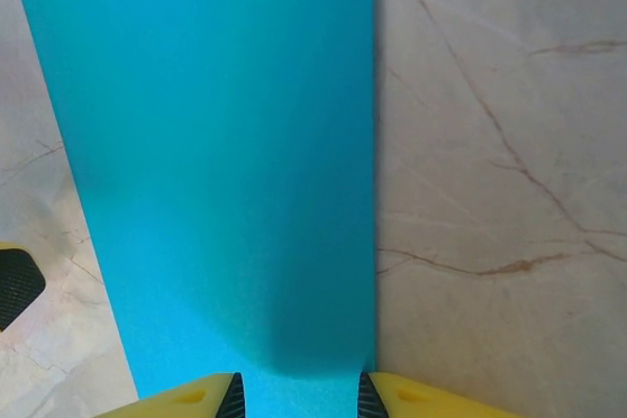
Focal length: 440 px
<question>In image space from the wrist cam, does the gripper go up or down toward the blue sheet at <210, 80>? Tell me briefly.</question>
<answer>Move up in the image.</answer>
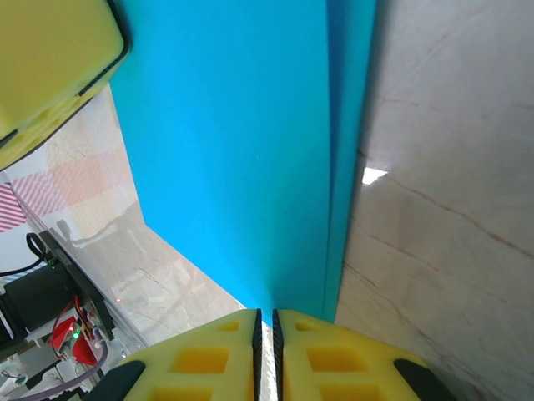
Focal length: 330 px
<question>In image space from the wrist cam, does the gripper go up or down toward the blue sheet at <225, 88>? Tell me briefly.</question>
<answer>Move up in the image.</answer>
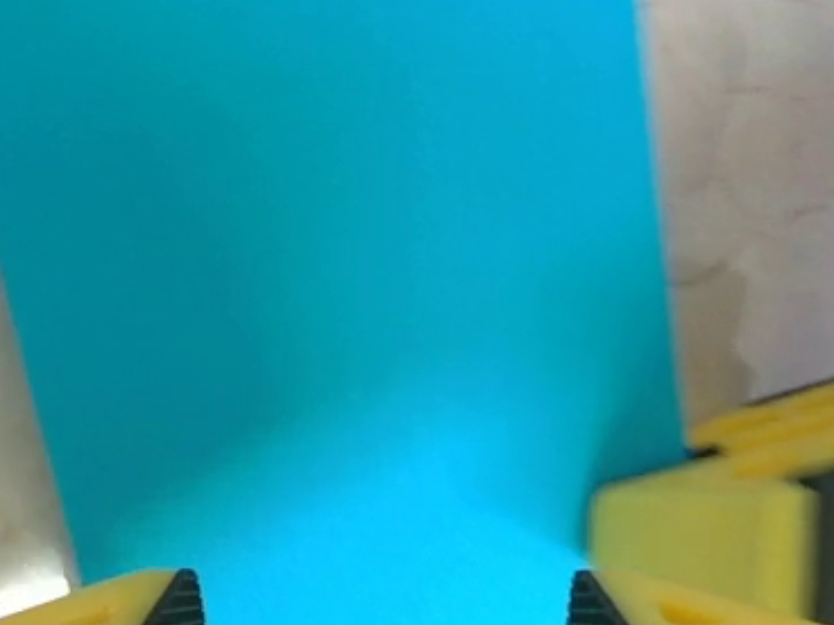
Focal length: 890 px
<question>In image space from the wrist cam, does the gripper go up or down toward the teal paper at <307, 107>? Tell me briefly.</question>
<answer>Move up in the image.</answer>
